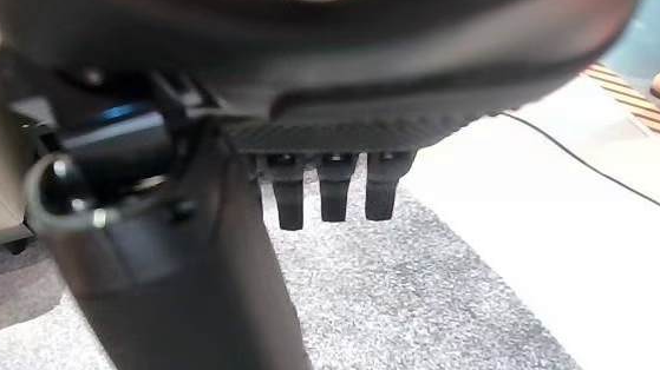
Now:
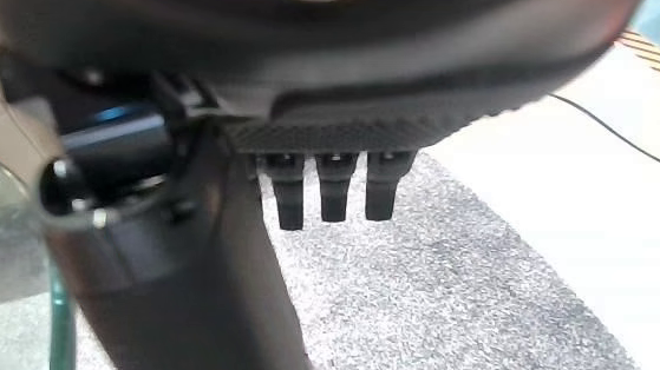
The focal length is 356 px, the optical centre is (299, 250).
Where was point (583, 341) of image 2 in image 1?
[542, 362]
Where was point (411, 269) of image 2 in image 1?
[375, 292]
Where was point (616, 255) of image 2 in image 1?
[571, 274]
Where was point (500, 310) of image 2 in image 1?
[461, 333]
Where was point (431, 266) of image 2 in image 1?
[395, 289]
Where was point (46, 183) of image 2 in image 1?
on the gripper
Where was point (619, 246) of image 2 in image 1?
[573, 265]
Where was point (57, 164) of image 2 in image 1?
on the gripper
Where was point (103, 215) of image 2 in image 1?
on the gripper
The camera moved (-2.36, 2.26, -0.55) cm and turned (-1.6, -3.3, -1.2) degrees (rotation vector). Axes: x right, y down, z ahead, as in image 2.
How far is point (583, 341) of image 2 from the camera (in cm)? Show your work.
Match in image 1: (542, 362)
Lens distortion: small
With the camera's turn undone = (542, 362) rotated by (1.6, 3.3, 1.2) degrees = (569, 361)
Disparity in y = 361 − 341 = 20 px
Pixels from centre = 361 − 250 = 111 px
Depth = (focal length × move down − pixels from centre × move ahead) ÷ disparity = (356 × 2.26 − 111 × (-0.55)) ÷ 20 = (804.56 − (-61.05)) ÷ 20 = 865.61 ÷ 20 = 43.3 cm
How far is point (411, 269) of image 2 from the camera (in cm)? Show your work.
Match in image 1: (375, 292)
Lens distortion: small
With the camera's turn undone = (375, 292) rotated by (1.6, 3.3, 1.2) degrees = (396, 284)
Disparity in x = 396 − 411 = -15 px
Pixels from centre = 396 − 299 = 97 px
Depth = (focal length × move right − pixels from centre × move ahead) ÷ disparity = (356 × (-2.36) − 97 × (-0.55)) ÷ (-15) = (-840.16 − (-53.35)) ÷ (-15) = -786.81 ÷ (-15) = 52.5 cm
